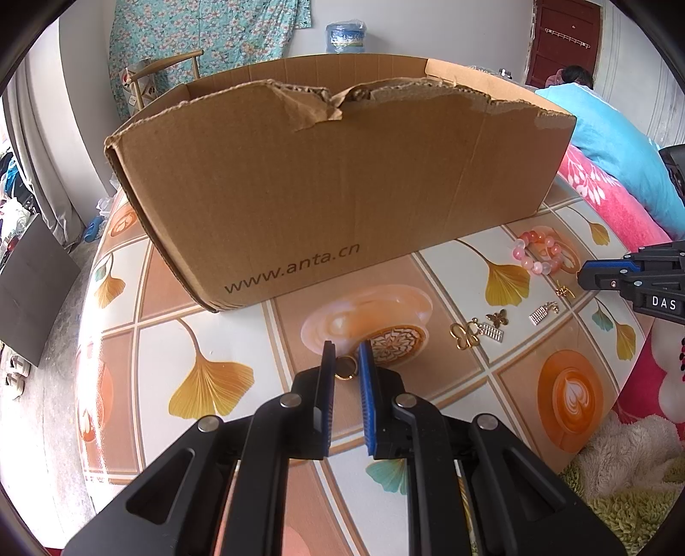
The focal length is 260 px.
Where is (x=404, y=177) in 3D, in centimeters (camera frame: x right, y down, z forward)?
(3.0, -5.4, 11.7)

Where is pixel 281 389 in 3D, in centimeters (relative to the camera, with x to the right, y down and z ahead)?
(-3.0, 5.0, 12.0)

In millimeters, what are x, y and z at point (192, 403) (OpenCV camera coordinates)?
(-79, 61, 112)

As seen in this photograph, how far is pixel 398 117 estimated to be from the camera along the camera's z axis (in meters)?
0.088

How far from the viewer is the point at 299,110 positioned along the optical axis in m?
0.073

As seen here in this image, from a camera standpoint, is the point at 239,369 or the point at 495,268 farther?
the point at 495,268

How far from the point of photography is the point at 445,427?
0.066 metres

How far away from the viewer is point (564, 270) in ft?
0.542

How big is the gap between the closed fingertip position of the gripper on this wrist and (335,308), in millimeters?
29

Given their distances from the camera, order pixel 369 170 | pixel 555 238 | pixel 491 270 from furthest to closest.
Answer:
pixel 555 238, pixel 491 270, pixel 369 170

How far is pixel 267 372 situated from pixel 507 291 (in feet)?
0.517

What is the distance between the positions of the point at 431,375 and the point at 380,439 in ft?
0.210

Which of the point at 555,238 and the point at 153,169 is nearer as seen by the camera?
the point at 153,169

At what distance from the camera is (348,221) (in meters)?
0.127

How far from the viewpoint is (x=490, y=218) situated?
179mm

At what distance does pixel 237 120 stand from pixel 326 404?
9.8 centimetres

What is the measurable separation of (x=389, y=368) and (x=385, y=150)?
0.102 metres

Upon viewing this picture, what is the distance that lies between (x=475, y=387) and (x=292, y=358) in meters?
0.097

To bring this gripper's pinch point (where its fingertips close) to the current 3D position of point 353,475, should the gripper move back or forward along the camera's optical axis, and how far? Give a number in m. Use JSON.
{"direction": "back", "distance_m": 0.035}

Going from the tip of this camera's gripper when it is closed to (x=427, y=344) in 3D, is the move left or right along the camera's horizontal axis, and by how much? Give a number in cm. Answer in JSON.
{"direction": "right", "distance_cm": 4.6}

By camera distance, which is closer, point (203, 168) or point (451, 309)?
point (203, 168)

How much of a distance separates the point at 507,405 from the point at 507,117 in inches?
6.18

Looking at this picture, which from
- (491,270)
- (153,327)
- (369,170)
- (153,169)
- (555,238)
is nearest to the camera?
(153,169)

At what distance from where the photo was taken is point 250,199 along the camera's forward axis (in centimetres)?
9.6

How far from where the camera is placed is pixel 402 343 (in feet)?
0.442

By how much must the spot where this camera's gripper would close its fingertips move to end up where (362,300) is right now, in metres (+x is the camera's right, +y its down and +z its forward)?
(0.011, -0.028, 0.021)

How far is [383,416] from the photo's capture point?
0.249ft
